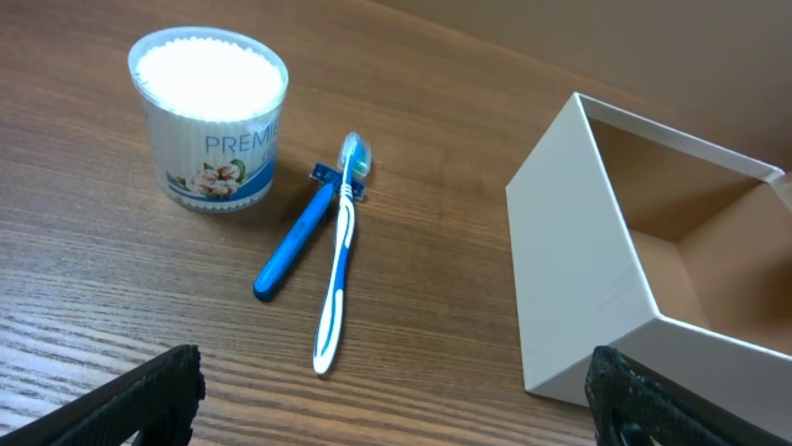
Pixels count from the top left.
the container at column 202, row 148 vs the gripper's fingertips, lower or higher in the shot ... higher
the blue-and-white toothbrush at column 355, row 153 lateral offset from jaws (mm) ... left 32
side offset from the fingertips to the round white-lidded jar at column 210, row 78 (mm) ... left 102
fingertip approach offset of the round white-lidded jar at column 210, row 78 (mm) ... 161
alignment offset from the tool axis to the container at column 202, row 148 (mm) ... left 104; up 14
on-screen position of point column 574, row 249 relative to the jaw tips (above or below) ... above
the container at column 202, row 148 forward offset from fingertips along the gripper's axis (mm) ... 140
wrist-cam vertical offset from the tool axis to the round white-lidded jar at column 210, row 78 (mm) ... up 47
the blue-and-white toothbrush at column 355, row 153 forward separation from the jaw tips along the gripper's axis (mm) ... 228
